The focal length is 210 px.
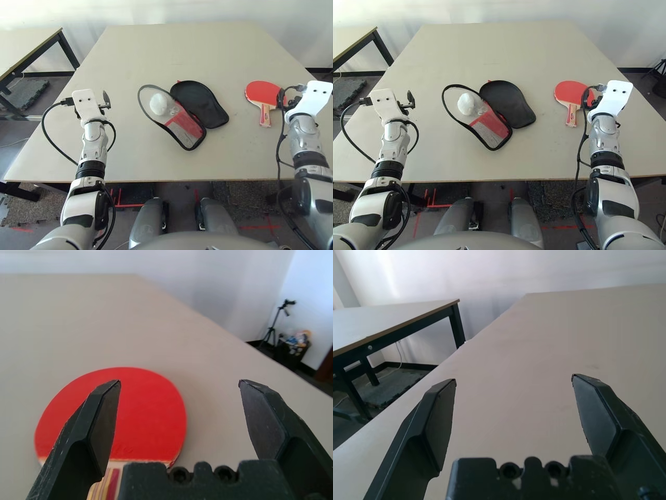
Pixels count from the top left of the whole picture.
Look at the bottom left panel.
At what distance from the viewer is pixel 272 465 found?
0.198 feet

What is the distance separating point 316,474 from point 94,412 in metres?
0.085

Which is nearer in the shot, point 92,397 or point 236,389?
point 92,397

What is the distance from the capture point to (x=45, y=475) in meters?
0.065

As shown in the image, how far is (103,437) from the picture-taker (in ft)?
0.305

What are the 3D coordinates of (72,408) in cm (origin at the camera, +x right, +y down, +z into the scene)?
(-9.4, 3.5, 21.3)

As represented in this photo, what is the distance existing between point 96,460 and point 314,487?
3.08 inches

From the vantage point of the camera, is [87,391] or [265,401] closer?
[265,401]

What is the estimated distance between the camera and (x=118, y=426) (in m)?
0.196

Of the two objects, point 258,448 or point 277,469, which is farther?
point 258,448

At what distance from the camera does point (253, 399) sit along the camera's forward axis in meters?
0.103

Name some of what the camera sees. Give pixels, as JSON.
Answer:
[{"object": "tripod", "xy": [285, 304]}]

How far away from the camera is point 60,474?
65 mm

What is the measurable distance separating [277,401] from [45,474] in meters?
0.094

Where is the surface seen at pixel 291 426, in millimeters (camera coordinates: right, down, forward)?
(48, 20, 77)

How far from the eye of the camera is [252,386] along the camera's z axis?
0.350 feet

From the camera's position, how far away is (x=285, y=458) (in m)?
0.077
